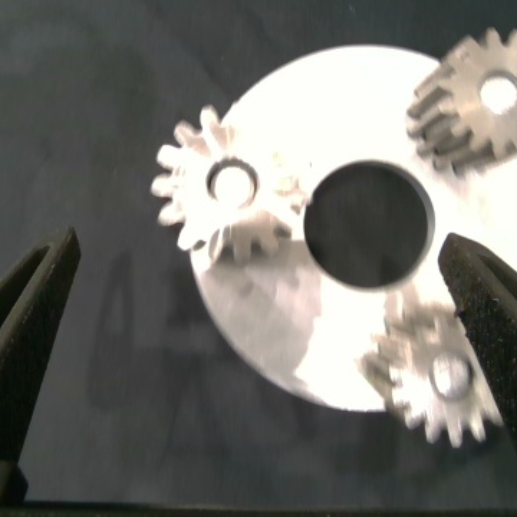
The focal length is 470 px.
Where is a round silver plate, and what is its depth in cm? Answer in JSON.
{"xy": [322, 112], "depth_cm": 17.6}
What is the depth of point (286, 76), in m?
0.175
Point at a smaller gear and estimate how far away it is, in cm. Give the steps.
Location: (424, 372)
Endpoints: (399, 319), (454, 445)
Apparent size = sqrt((454 - 399)^2 + (445 - 319)^2) = 137 px
Actual size: about 4.3 cm
Depth = focal length * actual size / apparent size = 470 * 4.3 / 137 = 14.8 cm
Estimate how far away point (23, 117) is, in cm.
18.6
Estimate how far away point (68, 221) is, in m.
0.185
